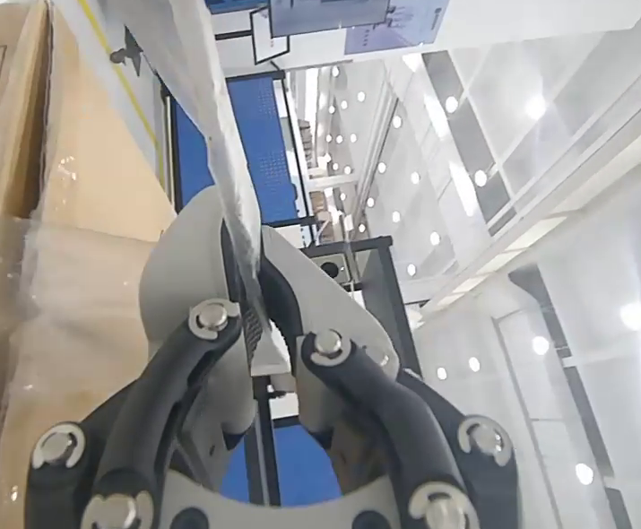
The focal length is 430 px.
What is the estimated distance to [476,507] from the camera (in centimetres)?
6.7

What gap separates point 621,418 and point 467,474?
4.927 meters

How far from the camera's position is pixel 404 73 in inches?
198.37

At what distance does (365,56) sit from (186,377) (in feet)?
13.641

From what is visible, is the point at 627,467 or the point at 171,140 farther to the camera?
the point at 627,467

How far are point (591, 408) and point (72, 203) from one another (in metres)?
5.132

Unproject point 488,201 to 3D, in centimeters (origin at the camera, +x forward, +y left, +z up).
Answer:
(500.7, -191.2, 72.4)

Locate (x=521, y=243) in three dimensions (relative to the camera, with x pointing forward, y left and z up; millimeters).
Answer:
(4736, -2142, 229)

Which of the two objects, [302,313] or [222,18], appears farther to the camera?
[222,18]

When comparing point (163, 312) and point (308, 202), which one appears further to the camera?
point (308, 202)

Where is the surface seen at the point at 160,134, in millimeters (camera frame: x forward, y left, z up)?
(3398, 1325, 1081)

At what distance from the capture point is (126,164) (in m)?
0.201

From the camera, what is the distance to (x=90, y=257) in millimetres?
142

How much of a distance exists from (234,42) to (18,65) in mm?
3690

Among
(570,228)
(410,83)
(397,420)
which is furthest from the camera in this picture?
(410,83)

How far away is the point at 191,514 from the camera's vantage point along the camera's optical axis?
0.063m

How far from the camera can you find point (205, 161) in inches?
137.76

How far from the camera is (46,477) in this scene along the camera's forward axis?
65mm

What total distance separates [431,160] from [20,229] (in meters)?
5.451

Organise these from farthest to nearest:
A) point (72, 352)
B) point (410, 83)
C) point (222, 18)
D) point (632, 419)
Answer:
point (410, 83)
point (632, 419)
point (222, 18)
point (72, 352)

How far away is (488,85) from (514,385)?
328.0 centimetres

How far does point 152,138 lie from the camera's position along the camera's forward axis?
10.439ft

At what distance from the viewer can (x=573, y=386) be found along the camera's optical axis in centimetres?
449.1
